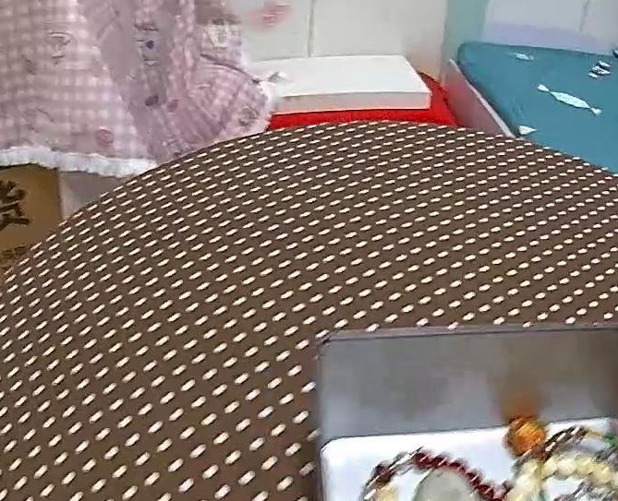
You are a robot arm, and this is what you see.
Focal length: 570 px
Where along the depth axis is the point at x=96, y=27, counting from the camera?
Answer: ~82 cm
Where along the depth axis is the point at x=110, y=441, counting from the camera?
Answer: ~24 cm
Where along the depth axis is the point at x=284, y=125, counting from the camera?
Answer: ~134 cm
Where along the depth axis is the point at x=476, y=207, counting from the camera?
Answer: ~37 cm
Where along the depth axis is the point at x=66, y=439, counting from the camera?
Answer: ~24 cm
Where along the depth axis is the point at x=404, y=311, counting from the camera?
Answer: ~30 cm
